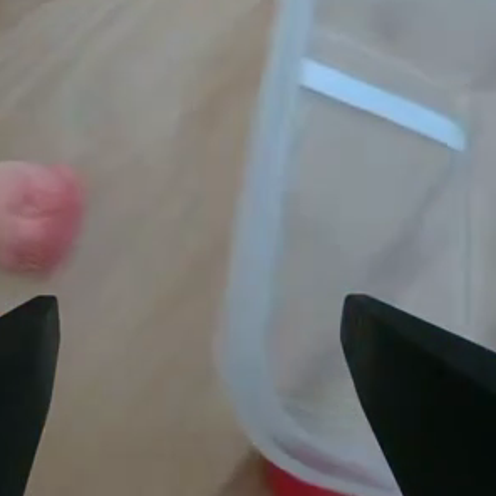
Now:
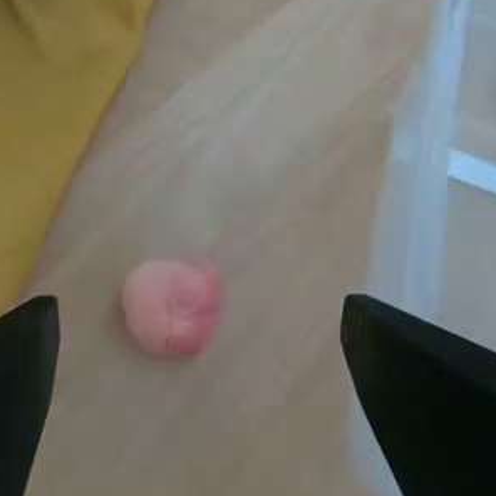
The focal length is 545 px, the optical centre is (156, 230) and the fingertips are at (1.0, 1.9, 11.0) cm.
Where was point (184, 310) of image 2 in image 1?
[39, 214]
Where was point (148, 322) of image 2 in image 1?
out of view
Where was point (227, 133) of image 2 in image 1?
[95, 51]
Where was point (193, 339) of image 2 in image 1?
[50, 244]
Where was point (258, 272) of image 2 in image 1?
[125, 182]
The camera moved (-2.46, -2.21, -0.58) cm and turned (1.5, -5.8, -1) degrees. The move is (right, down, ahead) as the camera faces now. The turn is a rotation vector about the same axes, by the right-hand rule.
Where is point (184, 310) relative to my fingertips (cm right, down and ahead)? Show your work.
In image 1: (39, 214)
Lens distortion: small
Without the rotation = (39, 214) rotated by (-1.5, 5.8, 1) degrees = (96, 227)
Parallax in x = 96 - 184 = -88 px
Pixels from centre = 96 - 156 = -60 px
Depth = (focal length × move right - pixels from centre × move ahead) / parallax = (545 × (-2.46) - (-60) × (-0.58)) / (-88) = (-1340.7 - 34.8) / (-88) = -1375.5 / (-88) = 15.6 cm
Right of the camera = (x - centre x) × depth / focal length = (184 - 156) × 15.6 / 545 = 0.8 cm
Down from the camera = (y - centre y) × depth / focal length = (310 - 230) × 15.6 / 545 = 2.3 cm
From the fingertips = (right, down, depth) - fingertips = (0.8, 2.3, 15.6) - (1.0, 1.9, 11.0) = (-0.2, 0.4, 4.6) cm
Between the fingers? no
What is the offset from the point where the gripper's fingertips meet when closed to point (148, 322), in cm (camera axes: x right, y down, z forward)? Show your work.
In image 1: out of view, so can't triangulate
Estimated depth ≈ 15.3 cm
Right of the camera = (x - centre x) × depth / focal length = (148 - 156) × 15.3 / 545 = -0.2 cm
Down from the camera = (y - centre y) × depth / focal length = (322 - 230) × 15.3 / 545 = 2.6 cm
From the fingertips = (right, down, depth) - fingertips = (-0.2, 2.6, 15.3) - (1.0, 1.9, 11.0) = (-1.2, 0.7, 4.3) cm
Between the fingers? no
